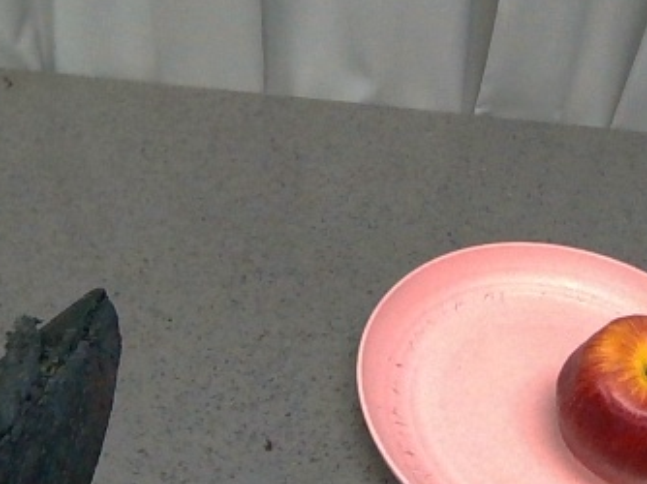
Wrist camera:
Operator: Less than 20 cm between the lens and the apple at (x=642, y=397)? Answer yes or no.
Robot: No
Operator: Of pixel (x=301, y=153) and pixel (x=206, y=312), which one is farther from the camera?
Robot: pixel (x=301, y=153)
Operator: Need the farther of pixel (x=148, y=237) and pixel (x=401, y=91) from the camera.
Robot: pixel (x=401, y=91)
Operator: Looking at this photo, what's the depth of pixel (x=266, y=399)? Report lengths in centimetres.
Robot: 45.0
